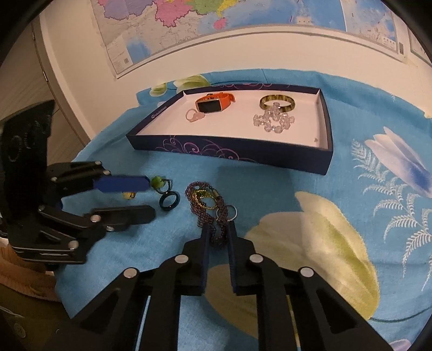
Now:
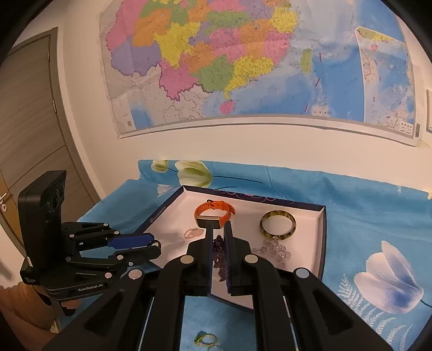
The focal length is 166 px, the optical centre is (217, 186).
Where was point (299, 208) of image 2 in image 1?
[296, 91]
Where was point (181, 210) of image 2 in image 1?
[181, 110]
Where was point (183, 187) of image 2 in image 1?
[182, 92]
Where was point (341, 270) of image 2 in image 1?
[350, 136]
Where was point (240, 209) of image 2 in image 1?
[239, 97]
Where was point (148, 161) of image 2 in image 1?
[146, 90]
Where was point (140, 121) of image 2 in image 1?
[137, 54]
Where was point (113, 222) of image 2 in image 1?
[114, 138]
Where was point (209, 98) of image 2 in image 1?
[203, 18]
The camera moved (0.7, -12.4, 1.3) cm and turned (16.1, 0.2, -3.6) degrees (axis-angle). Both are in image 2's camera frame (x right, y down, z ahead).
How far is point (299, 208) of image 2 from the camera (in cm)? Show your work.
Match in image 1: (296, 91)
Lens distortion: too large to triangulate
Depth ≈ 25.6 cm
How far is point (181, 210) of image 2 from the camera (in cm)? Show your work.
Match in image 1: (181, 110)
Lens distortion: too large to triangulate
Depth ≈ 33.9 cm
